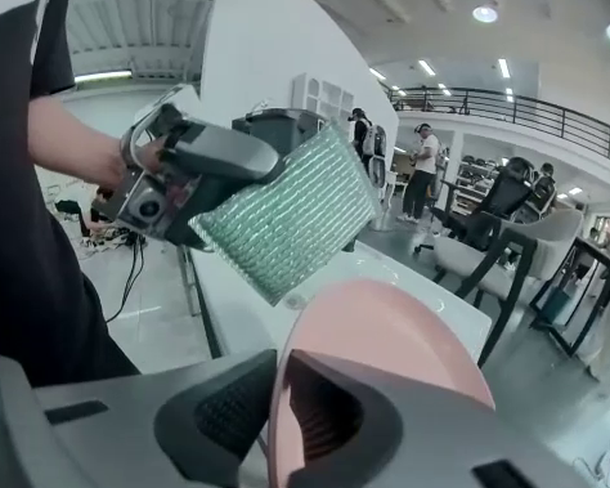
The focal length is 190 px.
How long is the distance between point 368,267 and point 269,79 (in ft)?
8.81

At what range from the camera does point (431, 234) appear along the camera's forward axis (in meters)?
2.57

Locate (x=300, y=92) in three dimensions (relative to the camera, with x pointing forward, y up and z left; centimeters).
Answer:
(221.2, 200.6, 2.3)

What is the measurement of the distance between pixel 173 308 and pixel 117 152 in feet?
4.28

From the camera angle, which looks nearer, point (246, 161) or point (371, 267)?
point (246, 161)

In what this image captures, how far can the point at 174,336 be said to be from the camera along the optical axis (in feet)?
2.94

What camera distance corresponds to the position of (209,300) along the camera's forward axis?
0.24 metres

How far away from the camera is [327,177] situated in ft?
0.44

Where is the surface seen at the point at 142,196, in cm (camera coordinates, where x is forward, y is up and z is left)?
(12.6, 4.1, 13.2)

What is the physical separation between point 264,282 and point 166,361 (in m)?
1.09

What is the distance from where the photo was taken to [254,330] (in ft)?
0.69

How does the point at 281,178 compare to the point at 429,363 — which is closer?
the point at 281,178

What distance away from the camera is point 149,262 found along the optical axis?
152.4 centimetres

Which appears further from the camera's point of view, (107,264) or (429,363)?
(107,264)

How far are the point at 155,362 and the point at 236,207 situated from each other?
115.0 cm

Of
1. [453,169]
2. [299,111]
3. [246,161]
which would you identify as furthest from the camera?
[453,169]

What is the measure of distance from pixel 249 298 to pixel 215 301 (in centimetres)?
4.8

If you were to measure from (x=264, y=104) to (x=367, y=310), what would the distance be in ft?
5.36

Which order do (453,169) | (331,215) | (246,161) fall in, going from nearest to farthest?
(246,161), (331,215), (453,169)

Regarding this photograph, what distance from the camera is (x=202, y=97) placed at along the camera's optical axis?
3.914 ft

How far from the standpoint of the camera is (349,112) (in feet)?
8.90

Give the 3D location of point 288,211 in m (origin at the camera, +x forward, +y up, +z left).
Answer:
(0.127, 0.021, 0.010)

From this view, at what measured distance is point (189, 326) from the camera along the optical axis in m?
0.99
